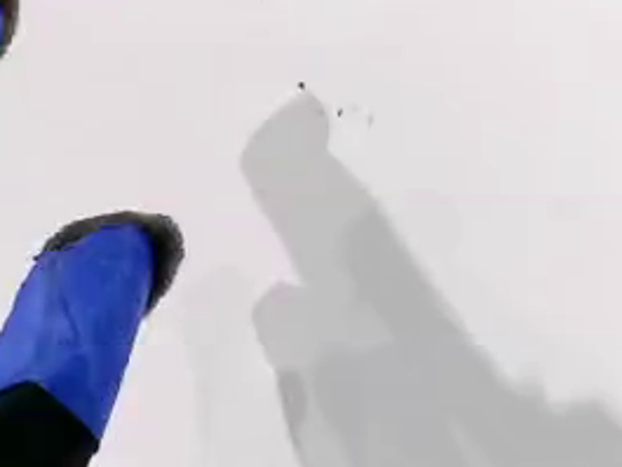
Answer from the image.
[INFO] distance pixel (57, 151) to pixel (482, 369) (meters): 0.14
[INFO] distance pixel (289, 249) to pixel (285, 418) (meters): 0.03
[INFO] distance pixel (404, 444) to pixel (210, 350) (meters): 0.05
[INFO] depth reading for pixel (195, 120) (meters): 0.20
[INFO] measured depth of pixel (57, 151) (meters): 0.25
